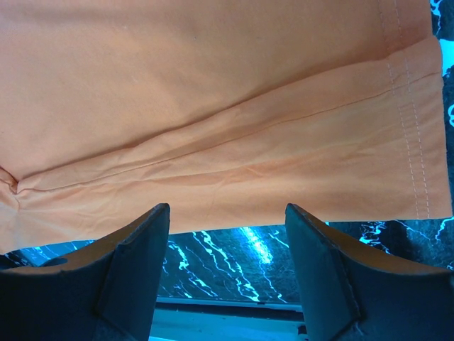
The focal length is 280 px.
How far ahead of the fingertips is the orange cloth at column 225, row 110, measured along the gripper's pointing direction? [m] Round it. Digits only. 0.06
